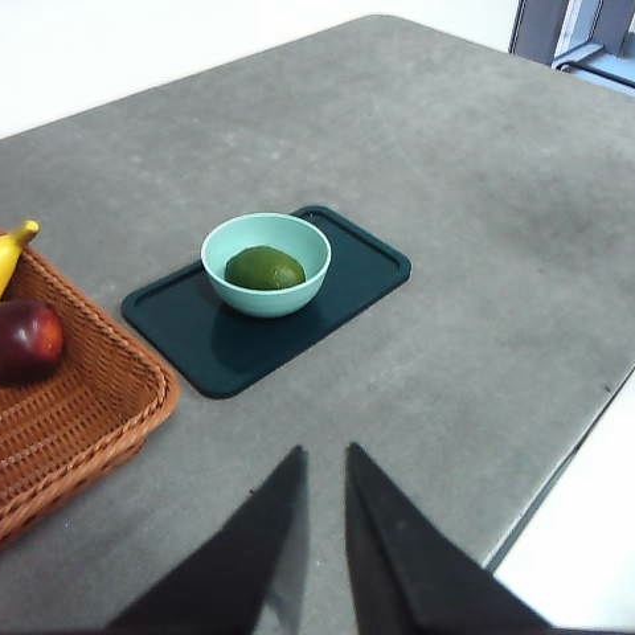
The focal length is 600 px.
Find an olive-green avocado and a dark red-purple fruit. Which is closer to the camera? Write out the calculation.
Olive-green avocado: pixel (263, 267), depth ≈ 56.0 cm
Dark red-purple fruit: pixel (20, 340), depth ≈ 46.3 cm
Compare the depths: 46.3 < 56.0
Answer: dark red-purple fruit
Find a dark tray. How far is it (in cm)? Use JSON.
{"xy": [357, 283], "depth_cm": 61.9}
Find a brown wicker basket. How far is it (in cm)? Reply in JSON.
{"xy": [53, 422], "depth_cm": 47.3}
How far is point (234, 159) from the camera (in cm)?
79.5
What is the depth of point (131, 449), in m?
0.451
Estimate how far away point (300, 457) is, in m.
0.120
